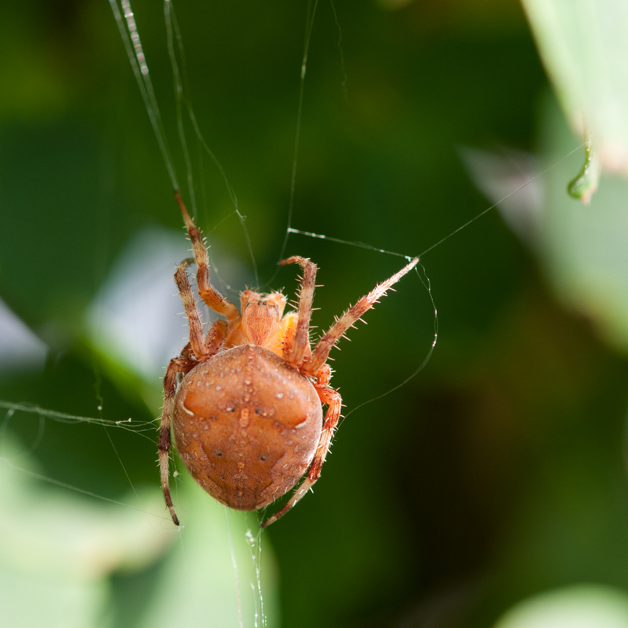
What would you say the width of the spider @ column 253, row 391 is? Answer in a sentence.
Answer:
A gripper closing on the spider @ column 253, row 391 needs an opening of about 0.5 inches.
